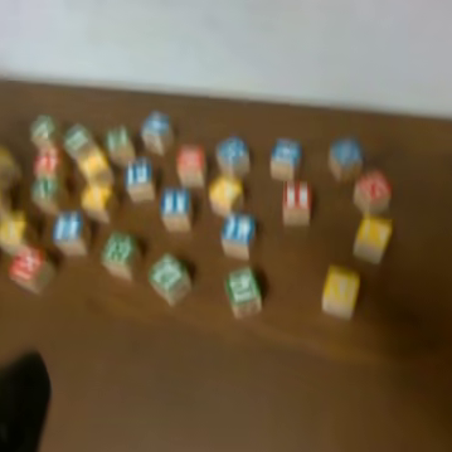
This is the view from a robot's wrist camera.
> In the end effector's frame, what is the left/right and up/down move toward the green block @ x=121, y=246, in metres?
Left 0.137 m, then down 0.135 m
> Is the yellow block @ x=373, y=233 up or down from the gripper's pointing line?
Down
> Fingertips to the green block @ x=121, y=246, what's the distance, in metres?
About 0.376 m
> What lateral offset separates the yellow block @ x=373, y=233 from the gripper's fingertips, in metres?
Right 0.131 m
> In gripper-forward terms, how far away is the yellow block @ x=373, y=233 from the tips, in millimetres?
About 312 mm
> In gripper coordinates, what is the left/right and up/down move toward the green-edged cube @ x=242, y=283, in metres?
Left 0.005 m, then down 0.152 m
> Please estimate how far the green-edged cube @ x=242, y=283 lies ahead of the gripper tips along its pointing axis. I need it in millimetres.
About 275 mm
